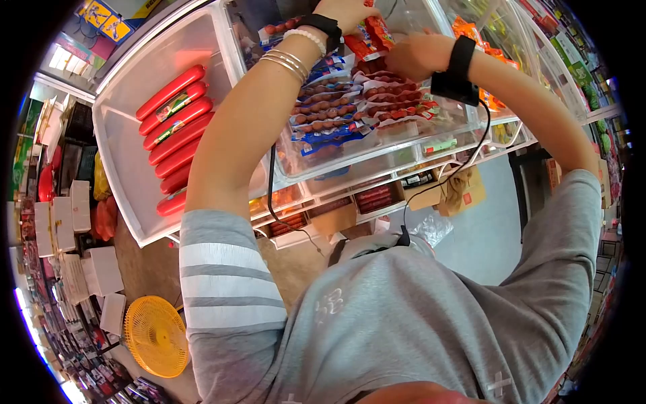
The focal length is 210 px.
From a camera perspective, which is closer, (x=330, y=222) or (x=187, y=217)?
(x=187, y=217)

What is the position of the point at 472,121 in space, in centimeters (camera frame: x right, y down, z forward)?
(23.3, -13.4, 23.6)

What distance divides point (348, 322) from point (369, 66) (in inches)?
15.80

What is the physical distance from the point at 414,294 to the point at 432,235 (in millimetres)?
1293

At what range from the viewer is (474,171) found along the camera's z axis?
1024 mm

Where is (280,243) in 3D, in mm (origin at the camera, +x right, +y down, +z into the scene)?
(-206, 174, 1021)

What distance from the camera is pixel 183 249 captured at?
152mm

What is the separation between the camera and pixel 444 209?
105.5 centimetres

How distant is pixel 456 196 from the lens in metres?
1.015

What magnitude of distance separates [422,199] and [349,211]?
0.356 m

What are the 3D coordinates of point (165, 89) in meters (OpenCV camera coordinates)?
(-0.303, -0.230, 0.265)

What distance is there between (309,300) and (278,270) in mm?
1275

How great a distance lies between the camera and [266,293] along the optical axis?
7.48 inches

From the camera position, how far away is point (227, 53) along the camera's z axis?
18.4 centimetres

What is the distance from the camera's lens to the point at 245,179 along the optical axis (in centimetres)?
18.1

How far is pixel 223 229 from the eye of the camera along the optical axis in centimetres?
16.0

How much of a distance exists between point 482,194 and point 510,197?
1.400 feet

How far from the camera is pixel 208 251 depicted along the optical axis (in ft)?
0.488

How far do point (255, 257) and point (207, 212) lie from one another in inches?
2.41
